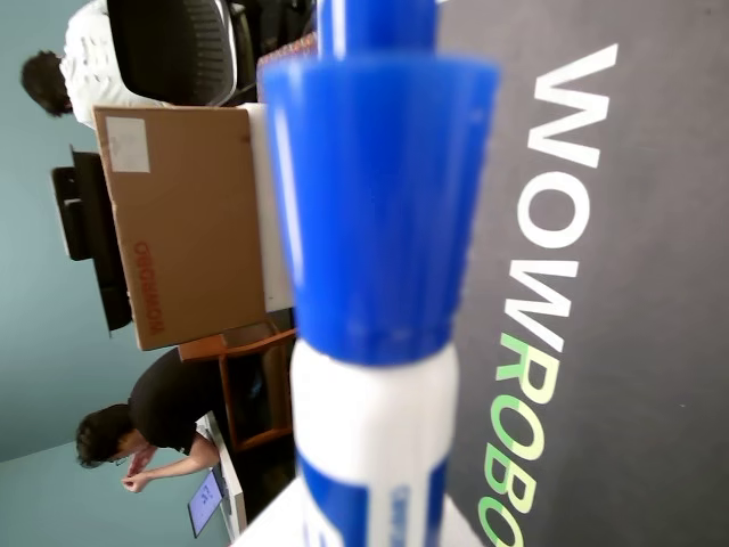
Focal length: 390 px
How far is the black chair located at (171, 50) from where the picture was taken in centimetres? -> 130.2
Tell me if pixel (458, 397) is farther away than pixel (524, 495). -> Yes
depth from camera for pixel (630, 24)
Answer in centimetres. -> 15.4
Give an estimate of the distance between the black chair located at (171, 50) and pixel (66, 382). Answer in centimetres. -> 208.6
Between pixel (513, 182) and pixel (524, 495), what's the distance in centimetres? -> 18.9
Now determine: pixel (66, 382) or pixel (646, 432), which is farther from the camera? -> pixel (66, 382)
I'd like to know the distance between pixel (30, 284) and pixel (458, 397). Answer in centimetres. -> 265.3
